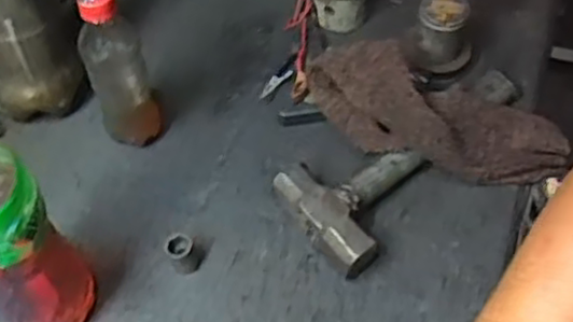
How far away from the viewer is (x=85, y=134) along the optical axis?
794 mm

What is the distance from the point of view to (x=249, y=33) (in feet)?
2.944

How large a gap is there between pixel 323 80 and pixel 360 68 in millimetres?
40

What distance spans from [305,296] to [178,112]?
252mm

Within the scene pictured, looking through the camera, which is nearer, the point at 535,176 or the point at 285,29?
the point at 535,176

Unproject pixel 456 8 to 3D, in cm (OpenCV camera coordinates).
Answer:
(17.6, -15.8, 76.2)

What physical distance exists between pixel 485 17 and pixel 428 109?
0.193m

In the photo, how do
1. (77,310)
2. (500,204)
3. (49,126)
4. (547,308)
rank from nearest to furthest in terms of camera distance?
(547,308) < (77,310) < (500,204) < (49,126)

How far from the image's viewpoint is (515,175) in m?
0.713

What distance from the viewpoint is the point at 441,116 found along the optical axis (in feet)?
2.289

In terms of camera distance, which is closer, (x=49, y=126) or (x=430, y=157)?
(x=430, y=157)

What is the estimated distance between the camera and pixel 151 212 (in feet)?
2.408

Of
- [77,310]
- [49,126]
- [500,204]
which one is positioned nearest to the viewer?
[77,310]

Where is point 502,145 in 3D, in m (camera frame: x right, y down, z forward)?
(0.212, -0.015, 0.727)

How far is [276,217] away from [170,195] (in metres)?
0.110

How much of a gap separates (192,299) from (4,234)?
0.209 m

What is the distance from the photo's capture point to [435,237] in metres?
0.709

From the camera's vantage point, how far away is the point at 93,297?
0.662 meters

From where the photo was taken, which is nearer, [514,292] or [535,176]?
[514,292]

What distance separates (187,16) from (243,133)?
0.235 m

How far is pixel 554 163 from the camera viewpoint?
72.7 centimetres

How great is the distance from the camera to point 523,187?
0.722 meters

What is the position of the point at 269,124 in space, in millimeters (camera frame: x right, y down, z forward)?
(-17, -38, 777)
